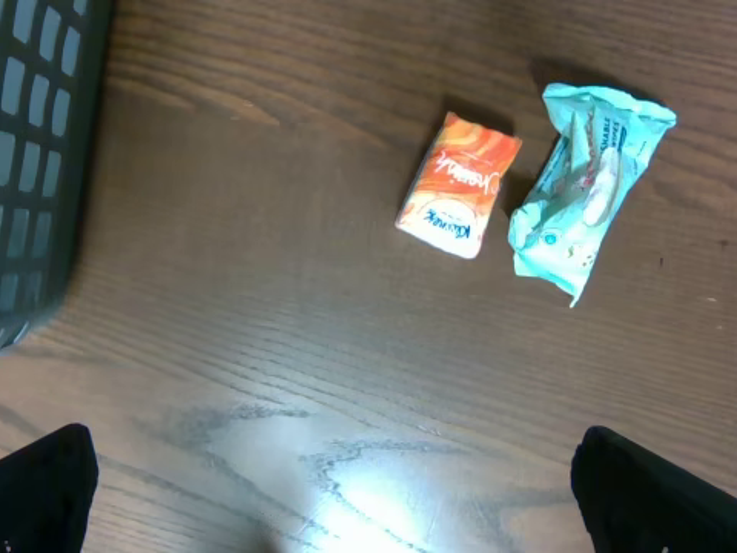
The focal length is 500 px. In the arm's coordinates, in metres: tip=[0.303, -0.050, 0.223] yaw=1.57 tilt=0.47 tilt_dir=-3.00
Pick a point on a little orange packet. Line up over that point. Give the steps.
Little orange packet: at (446, 212)
Spot straight below the gripper: (355, 331)
Gap right in the picture ≈ 0.052 m
Gap up in the picture ≈ 0.072 m
Picture right, in the arm's axes = (cos(yaw), sin(yaw)) = (cos(1.57), sin(1.57)) = (0.001, 1.000)
Picture up, in the arm's axes = (-sin(yaw), cos(yaw)) = (-1.000, 0.001)
Move = gap right × picture right + gap up × picture up = 0.052 × (0.001, 1.000) + 0.072 × (-1.000, 0.001) = (-0.072, 0.052) m
Target = tip + move = (0.303, -0.050) + (-0.072, 0.052) = (0.231, 0.002) m
Distance to move = √((-0.072)² + 0.052²) = 0.089 m
Lined up to begin with (within 0.02 m)? 0.089 ≥ 0.02, so no
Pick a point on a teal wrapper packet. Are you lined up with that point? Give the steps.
Teal wrapper packet: at (610, 125)
Spot straight below the gripper: (355, 331)
Gap right in the picture ≈ 0.139 m
Gap up in the picture ≈ 0.120 m
Picture right, in the arm's axes = (cos(yaw), sin(yaw)) = (cos(1.57), sin(1.57)) = (0.001, 1.000)
Picture up, in the arm's axes = (-sin(yaw), cos(yaw)) = (-1.000, 0.001)
Move = gap right × picture right + gap up × picture up = 0.139 × (0.001, 1.000) + 0.120 × (-1.000, 0.001) = (-0.120, 0.139) m
Target = tip + move = (0.303, -0.050) + (-0.120, 0.139) = (0.183, 0.089) m
Distance to move = √((-0.120)² + 0.139²) = 0.184 m
Lined up (within 0.02 m)? 0.184 ≥ 0.02, so no
